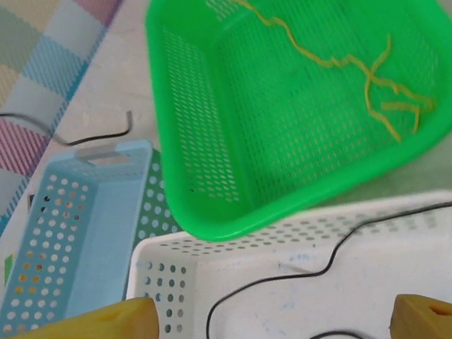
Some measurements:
**Question:** Does the ray from the fingers go within 0.024 metres of the green basket seen at (268, 132)? Answer yes or no.
**Answer:** No.

**Question:** Exercise: find the lateral displacement from the fingertips to the white basket seen at (431, 254). Give it in m.
**Answer:** Right 0.133 metres.

**Question:** Please estimate how far the white basket seen at (431, 254) lies ahead of the gripper tips along its pointing axis. Give it in m.
**Answer:** ~0.167 metres.

**Question:** how far till the fingertips are even with the green basket seen at (268, 132)
Give it in m.
**Answer:** ~0.325 metres.

